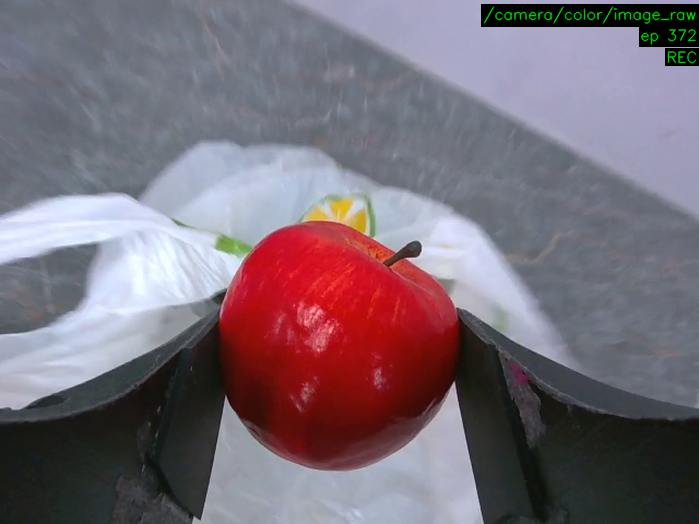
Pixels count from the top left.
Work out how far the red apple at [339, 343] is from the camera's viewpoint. 10.8 centimeters
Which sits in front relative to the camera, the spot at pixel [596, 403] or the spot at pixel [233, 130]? the spot at pixel [596, 403]
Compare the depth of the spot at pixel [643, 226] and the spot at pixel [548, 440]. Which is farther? the spot at pixel [643, 226]
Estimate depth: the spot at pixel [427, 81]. 46.8 centimeters
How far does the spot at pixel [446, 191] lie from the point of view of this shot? 44.7 centimeters
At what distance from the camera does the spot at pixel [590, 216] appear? 46.6 centimeters
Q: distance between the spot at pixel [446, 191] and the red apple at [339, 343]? 36.7 centimeters
